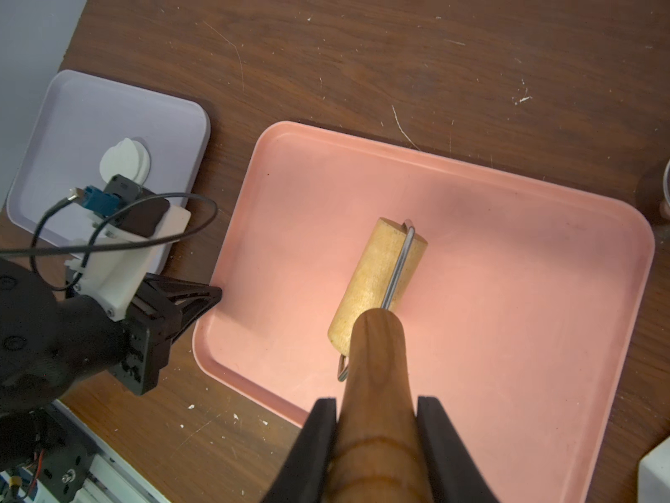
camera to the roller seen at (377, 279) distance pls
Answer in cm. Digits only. 19.1
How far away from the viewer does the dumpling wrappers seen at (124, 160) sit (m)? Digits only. 0.408
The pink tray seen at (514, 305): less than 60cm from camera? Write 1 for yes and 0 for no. 1
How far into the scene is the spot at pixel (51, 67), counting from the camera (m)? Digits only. 0.511
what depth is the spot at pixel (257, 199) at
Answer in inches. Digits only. 13.4
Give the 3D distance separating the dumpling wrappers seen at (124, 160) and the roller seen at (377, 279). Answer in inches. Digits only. 15.7
